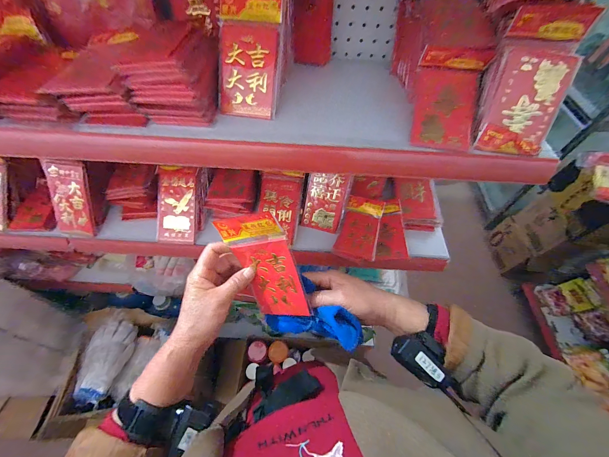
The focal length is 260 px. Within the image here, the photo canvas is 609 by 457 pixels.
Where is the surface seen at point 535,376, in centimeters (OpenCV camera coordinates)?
(24.8, 15.9, 27.9)

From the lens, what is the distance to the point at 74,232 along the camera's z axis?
23.23 inches

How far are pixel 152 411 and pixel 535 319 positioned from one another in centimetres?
171.2

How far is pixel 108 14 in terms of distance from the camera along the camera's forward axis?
410 mm

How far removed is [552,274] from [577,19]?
1.440 meters

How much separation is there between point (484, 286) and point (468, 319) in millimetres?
1682

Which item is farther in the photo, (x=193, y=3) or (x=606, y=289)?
(x=606, y=289)

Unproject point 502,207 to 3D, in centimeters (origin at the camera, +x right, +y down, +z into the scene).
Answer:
(117.8, -12.5, 154.5)

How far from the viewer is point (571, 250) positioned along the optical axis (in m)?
1.192

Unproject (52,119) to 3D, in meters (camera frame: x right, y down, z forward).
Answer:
(-0.333, -0.145, 0.345)

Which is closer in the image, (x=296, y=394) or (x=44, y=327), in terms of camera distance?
(x=296, y=394)

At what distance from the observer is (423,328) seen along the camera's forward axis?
0.334m

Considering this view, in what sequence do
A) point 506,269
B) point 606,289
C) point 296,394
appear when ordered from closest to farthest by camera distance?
point 296,394
point 606,289
point 506,269

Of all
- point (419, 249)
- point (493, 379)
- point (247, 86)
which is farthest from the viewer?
point (419, 249)

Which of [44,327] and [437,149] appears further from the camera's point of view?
[44,327]

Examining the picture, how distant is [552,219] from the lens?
1220 millimetres

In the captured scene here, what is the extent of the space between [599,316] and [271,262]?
62.26 inches

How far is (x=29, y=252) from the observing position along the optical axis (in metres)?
0.795

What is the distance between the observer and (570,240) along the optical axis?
1.154 meters

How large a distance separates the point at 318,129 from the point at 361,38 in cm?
19.1

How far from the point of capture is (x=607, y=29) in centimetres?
143.2

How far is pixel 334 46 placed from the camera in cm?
50.3

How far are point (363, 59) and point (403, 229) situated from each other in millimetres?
364
